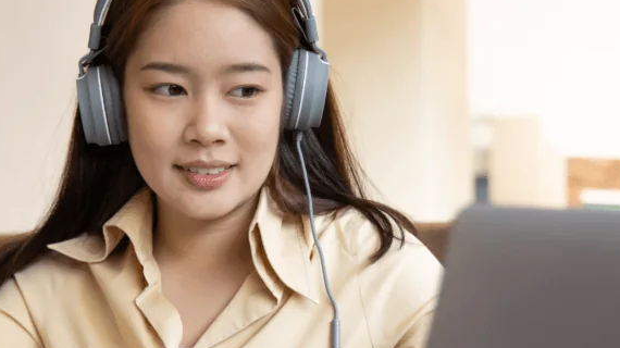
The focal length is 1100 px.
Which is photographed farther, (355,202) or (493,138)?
(493,138)

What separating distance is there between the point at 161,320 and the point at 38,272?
0.20 meters

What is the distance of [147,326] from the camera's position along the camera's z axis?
1242 mm

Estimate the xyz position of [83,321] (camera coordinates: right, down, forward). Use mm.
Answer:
(-270, 176, 1289)

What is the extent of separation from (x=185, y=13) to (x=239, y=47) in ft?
0.24

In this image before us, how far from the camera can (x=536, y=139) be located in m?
13.7

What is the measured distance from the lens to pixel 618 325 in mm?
460

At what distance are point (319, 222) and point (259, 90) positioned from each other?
197mm

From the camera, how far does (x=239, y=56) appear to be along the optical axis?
1231mm

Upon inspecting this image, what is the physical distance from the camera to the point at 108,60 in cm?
132

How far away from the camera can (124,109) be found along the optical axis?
1302 millimetres

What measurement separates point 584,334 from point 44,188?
210 cm

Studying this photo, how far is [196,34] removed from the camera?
48.2 inches

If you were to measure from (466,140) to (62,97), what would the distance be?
4347mm

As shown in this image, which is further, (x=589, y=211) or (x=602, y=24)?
(x=602, y=24)

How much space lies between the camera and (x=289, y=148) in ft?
4.58

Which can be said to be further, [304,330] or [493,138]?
[493,138]

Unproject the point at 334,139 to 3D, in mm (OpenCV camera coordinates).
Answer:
(31, -43, 1399)

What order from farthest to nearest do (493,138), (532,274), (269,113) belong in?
(493,138) > (269,113) > (532,274)

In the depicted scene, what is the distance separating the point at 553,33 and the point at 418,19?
3.84 meters

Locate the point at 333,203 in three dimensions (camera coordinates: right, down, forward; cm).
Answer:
(3, 4, 138)

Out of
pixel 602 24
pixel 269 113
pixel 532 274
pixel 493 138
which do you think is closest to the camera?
pixel 532 274

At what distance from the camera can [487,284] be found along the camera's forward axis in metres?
0.47
